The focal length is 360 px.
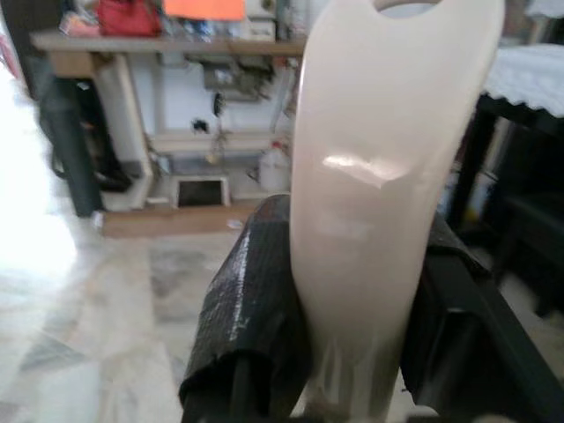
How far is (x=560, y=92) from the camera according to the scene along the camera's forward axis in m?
0.879

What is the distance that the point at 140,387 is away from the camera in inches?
34.67

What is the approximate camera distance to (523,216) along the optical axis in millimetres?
914

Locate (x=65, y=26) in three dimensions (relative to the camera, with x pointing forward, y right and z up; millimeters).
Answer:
(1210, -737, 621)

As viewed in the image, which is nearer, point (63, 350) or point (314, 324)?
point (314, 324)

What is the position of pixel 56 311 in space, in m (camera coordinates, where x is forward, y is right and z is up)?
(1.051, -0.666, -0.304)

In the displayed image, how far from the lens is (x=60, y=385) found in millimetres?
875

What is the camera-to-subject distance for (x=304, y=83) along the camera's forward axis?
0.229 feet

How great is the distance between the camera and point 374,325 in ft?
0.197

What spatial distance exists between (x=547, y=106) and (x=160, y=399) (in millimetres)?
1213

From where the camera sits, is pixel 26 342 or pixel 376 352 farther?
pixel 26 342

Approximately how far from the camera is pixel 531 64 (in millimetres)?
945

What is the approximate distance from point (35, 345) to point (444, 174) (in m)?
1.191

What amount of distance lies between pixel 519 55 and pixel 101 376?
55.07 inches

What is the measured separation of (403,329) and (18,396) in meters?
1.107

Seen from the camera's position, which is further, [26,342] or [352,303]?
[26,342]

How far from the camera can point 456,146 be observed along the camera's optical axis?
0.068 m

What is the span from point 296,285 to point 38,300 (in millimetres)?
1291

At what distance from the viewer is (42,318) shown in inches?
40.48

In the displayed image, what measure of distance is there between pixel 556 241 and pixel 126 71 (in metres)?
1.478

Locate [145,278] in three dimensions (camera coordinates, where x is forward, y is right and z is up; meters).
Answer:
(1.183, -0.452, -0.233)
